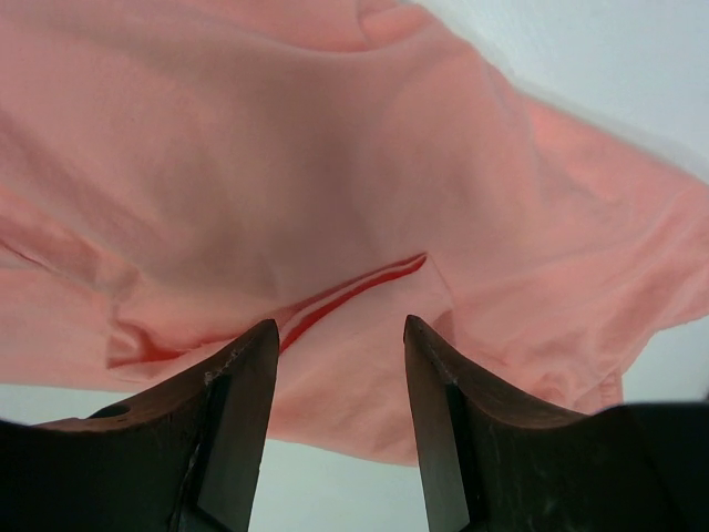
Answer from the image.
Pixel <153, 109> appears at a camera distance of 126 mm.
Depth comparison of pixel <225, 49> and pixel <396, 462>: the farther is pixel <396, 462>.
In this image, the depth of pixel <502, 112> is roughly 142 mm.
